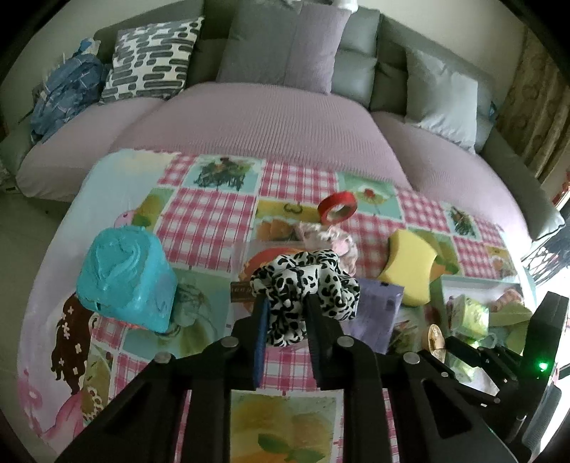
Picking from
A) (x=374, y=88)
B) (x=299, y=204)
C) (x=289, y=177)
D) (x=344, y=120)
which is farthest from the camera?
(x=374, y=88)

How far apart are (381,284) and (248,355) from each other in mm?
204

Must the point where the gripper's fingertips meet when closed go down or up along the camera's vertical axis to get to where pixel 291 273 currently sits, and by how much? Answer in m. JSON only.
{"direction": "up", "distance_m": 0.019}

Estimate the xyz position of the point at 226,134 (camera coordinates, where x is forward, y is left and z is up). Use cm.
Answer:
(41.5, 12.2, 23.5)

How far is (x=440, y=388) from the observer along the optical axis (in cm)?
4.4

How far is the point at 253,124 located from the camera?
0.446 meters

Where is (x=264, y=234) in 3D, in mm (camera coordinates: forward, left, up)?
(279, 25, 13)

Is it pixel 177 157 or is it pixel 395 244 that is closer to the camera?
pixel 395 244

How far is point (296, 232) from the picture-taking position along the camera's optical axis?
0.262 metres

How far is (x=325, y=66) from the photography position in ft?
1.788

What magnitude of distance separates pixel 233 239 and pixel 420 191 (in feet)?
1.468

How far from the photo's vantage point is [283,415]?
0.166m

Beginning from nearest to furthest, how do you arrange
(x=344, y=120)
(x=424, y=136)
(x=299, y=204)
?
(x=299, y=204)
(x=344, y=120)
(x=424, y=136)

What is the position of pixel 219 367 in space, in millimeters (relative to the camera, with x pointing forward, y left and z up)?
(61, 21, -40)

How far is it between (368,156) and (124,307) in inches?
19.77

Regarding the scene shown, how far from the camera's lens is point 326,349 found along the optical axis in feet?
0.239

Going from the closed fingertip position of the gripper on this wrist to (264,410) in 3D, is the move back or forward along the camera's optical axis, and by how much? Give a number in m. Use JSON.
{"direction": "forward", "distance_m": 0.037}

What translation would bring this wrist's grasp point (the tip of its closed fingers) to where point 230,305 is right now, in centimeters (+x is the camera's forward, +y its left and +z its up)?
(9.5, 5.8, -3.1)

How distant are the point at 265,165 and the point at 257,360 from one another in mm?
333

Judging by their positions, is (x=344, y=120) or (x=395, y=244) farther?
(x=344, y=120)

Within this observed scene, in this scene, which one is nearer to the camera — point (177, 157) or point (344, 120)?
point (177, 157)

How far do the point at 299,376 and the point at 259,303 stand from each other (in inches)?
5.38

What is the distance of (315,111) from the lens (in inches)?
20.62

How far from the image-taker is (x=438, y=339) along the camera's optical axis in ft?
0.570

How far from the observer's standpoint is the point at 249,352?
0.071 m

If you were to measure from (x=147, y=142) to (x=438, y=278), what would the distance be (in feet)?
1.974

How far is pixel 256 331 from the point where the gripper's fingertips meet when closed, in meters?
0.050
